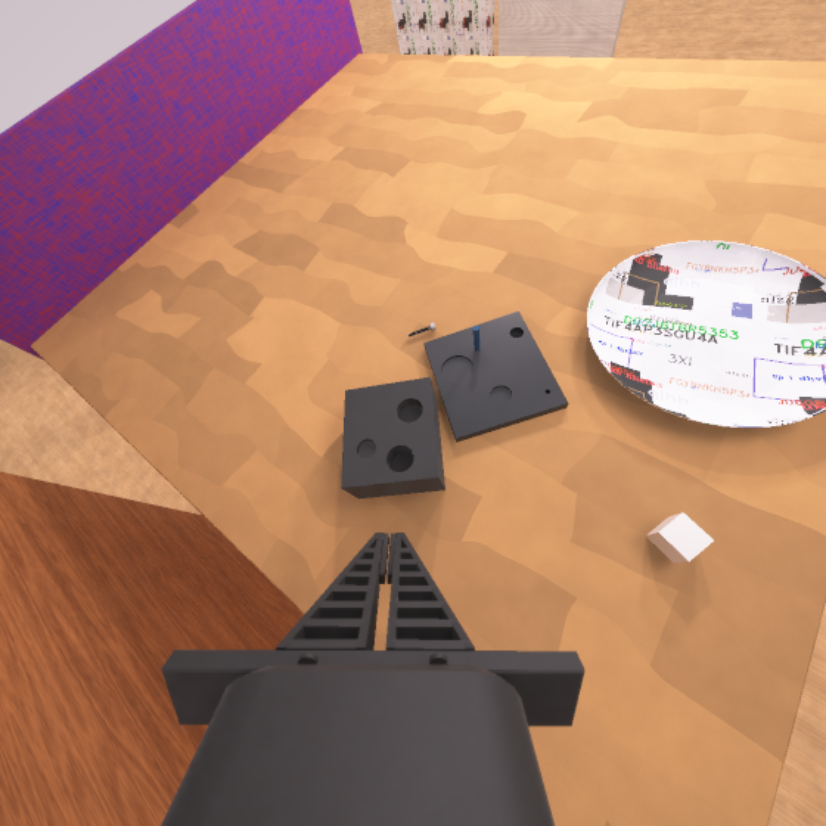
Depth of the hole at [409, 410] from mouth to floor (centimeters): 1.3
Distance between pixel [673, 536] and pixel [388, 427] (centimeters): 23.5
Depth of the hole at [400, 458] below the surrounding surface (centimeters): 1.9
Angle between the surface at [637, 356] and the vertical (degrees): 89
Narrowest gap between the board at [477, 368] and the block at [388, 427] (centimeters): 0.5
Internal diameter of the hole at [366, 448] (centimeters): 1.8
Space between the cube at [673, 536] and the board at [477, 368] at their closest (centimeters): 12.0
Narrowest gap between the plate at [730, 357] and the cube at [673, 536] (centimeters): 8.0
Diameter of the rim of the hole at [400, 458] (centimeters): 2.5
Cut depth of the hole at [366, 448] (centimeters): 0.4
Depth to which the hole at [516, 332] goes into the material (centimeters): 0.8
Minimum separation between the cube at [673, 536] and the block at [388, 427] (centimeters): 16.5
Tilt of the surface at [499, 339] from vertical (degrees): 90
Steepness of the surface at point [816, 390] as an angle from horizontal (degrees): 25
